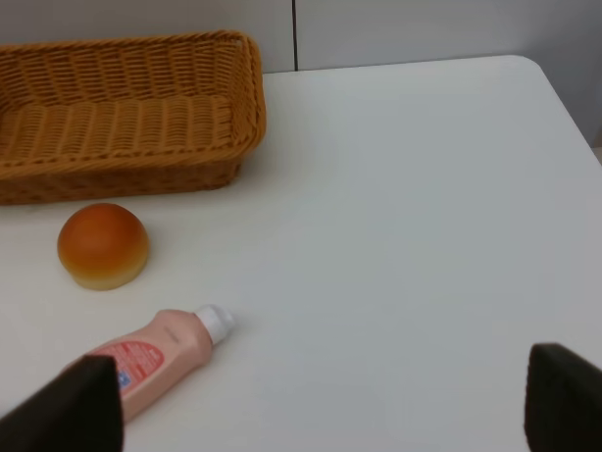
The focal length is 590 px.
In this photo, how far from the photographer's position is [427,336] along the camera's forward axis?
43.0cm

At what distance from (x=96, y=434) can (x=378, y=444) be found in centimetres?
29.6

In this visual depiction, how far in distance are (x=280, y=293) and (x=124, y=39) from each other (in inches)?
12.46

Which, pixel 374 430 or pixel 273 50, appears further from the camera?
pixel 273 50

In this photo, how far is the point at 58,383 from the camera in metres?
0.10

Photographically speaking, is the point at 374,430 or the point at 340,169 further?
the point at 340,169

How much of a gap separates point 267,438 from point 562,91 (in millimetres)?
566

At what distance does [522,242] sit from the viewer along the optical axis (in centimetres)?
48.6

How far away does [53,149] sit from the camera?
1.922ft

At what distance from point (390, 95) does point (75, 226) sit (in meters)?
0.35

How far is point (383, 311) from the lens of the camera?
1.463 feet

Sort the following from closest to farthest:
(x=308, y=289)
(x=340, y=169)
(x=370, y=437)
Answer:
(x=370, y=437), (x=308, y=289), (x=340, y=169)

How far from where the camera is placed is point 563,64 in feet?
2.27

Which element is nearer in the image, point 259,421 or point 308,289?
point 259,421

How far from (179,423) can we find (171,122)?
323 millimetres

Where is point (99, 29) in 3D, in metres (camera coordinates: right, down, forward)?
(-0.205, -0.200, 0.610)

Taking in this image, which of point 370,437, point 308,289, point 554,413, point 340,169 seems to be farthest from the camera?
point 340,169

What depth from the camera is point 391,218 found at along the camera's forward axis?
1.680ft

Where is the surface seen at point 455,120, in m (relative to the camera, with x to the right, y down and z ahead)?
(0.156, -0.107, 0.600)

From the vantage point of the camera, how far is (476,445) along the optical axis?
1.230ft

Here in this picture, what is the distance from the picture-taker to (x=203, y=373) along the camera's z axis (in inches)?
16.45

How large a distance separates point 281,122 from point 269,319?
0.24m

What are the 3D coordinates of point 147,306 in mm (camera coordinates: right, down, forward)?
(-119, 62, 460)
